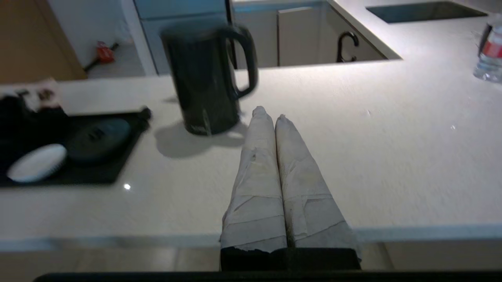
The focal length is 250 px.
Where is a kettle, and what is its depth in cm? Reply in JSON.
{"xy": [196, 40], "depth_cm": 46.4}
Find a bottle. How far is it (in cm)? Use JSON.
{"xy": [488, 67], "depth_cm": 67.2}
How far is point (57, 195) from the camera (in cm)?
46.4
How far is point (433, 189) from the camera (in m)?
0.415
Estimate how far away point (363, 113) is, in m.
0.595
